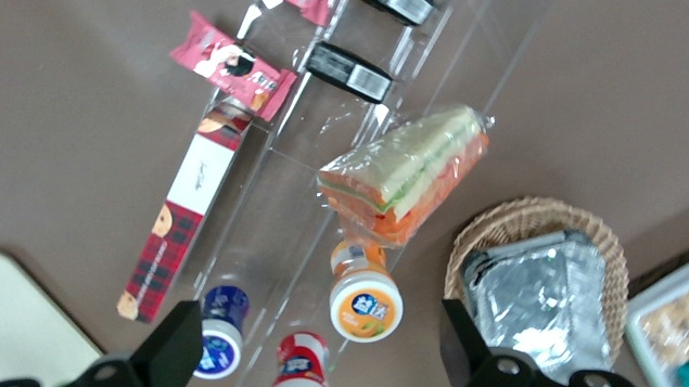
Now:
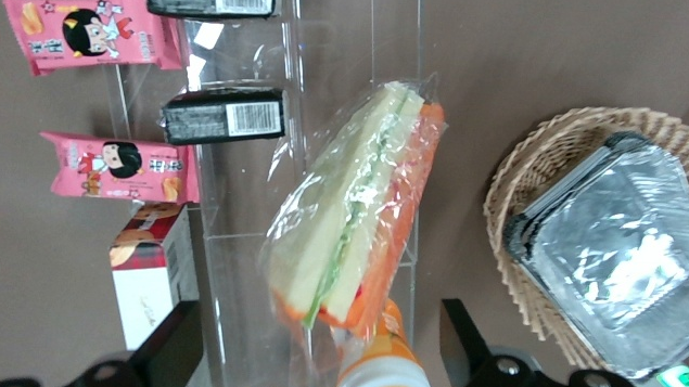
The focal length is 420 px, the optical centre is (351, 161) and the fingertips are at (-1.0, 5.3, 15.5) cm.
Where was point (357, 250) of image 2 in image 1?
[418, 189]
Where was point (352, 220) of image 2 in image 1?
[422, 170]
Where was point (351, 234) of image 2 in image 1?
[419, 178]
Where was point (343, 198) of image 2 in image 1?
[423, 155]
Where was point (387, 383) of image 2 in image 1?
[380, 287]
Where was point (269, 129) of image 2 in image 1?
[374, 95]
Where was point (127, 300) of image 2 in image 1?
[191, 161]
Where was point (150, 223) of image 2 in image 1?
[231, 117]
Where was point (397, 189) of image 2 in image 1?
[450, 169]
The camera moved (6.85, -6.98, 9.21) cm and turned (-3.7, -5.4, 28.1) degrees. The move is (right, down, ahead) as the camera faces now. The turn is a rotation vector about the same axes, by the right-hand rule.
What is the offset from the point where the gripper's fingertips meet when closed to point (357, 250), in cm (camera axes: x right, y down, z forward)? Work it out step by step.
Same point in image 1: (418, 189)
Lens distortion: small
Corrected for the turn = (418, 189) rotated by (3.7, 5.4, -28.1) degrees = (457, 118)
Parallax in y = 118 - 250 = -132 px
Pixels from centre = 118 - 161 = -43 px
Depth = (focal length * move down - pixels from centre * move ahead) / parallax = (420 * (-6.98) - (-43) * 9.21) / (-132) = (-2931.6 - (-396.03)) / (-132) = -2535.57 / (-132) = 19.2 cm
Right of the camera = (x - centre x) * depth / focal length = (357 - 351) * 19.2 / 420 = 0.3 cm
Down from the camera = (y - centre y) * depth / focal length = (250 - 161) * 19.2 / 420 = 4.1 cm
Offset = (right, down, depth) - fingertips = (0.3, 4.1, 19.2) - (-1.0, 5.3, 15.5) = (1.3, -1.2, 3.7) cm
Would the fingertips close on that exact spot? no
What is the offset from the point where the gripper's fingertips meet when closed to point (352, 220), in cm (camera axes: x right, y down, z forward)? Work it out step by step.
Same point in image 1: (422, 170)
Lens distortion: small
Corrected for the turn = (422, 170) rotated by (3.7, 5.4, -28.1) degrees = (451, 99)
Parallax in y = 99 - 220 = -121 px
Pixels from centre = 99 - 161 = -62 px
Depth = (focal length * move down - pixels from centre * move ahead) / parallax = (420 * (-6.98) - (-62) * 9.21) / (-121) = (-2931.6 - (-571.02)) / (-121) = -2360.58 / (-121) = 19.5 cm
Right of the camera = (x - centre x) * depth / focal length = (352 - 351) * 19.5 / 420 = 0.0 cm
Down from the camera = (y - centre y) * depth / focal length = (220 - 161) * 19.5 / 420 = 2.7 cm
Offset = (right, down, depth) - fingertips = (0.0, 2.7, 19.5) - (-1.0, 5.3, 15.5) = (1.0, -2.6, 4.0) cm
Would the fingertips close on that exact spot? no
